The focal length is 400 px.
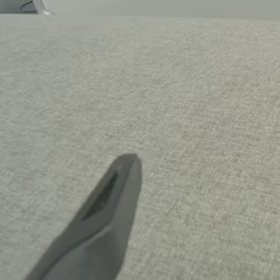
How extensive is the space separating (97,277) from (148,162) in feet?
0.346

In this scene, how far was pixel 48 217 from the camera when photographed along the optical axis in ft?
0.576

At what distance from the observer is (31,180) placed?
197mm

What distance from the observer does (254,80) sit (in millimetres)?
218

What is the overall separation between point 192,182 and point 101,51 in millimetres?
167

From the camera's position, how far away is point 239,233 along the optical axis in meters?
0.141

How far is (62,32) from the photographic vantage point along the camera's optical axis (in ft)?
1.183

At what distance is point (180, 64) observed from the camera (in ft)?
0.839

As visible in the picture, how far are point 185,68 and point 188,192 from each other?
0.360ft

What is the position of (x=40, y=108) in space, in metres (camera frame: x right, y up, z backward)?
(-0.058, 0.019, -0.250)

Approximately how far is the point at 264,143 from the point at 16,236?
0.367ft

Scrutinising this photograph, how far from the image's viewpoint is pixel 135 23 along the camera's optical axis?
1.126 feet

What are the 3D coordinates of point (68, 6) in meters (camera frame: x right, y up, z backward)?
(-0.132, 0.255, -0.778)

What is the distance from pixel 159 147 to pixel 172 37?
13.5cm

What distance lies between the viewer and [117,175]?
0.328 feet

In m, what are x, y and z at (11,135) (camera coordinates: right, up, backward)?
(-0.070, 0.003, -0.234)

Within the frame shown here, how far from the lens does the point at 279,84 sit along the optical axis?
0.688ft
